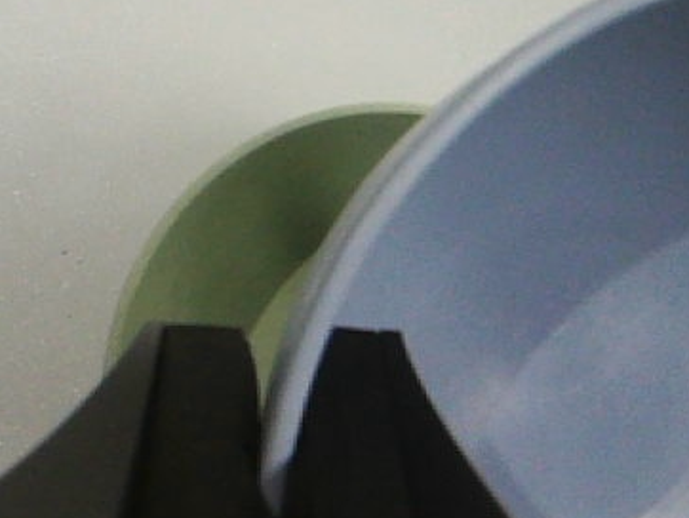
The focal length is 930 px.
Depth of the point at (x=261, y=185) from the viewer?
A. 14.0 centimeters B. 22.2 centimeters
B.

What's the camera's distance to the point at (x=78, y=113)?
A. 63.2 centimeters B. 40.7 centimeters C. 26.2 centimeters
C.

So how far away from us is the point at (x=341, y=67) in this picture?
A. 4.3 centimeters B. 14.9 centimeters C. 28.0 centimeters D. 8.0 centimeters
C.

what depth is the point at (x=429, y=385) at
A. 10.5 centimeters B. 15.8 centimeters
B.

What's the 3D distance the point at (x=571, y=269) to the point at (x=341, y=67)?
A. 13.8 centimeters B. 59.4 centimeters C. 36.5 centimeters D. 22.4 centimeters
A.

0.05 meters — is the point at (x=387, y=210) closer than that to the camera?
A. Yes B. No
B.

